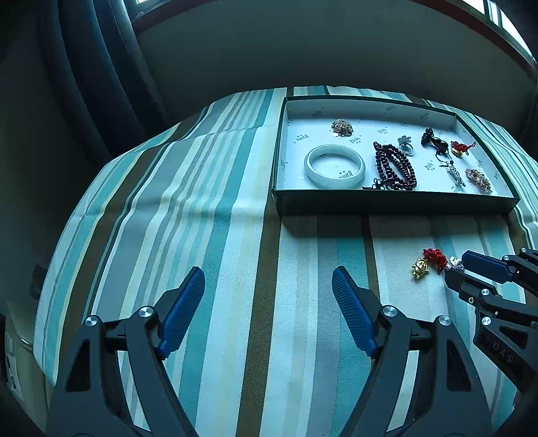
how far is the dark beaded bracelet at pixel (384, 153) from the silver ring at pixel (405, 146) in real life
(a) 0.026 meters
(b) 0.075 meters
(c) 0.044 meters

b

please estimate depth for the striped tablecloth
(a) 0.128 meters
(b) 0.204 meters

a

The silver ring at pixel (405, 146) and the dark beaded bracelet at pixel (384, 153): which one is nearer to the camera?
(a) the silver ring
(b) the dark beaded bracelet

b

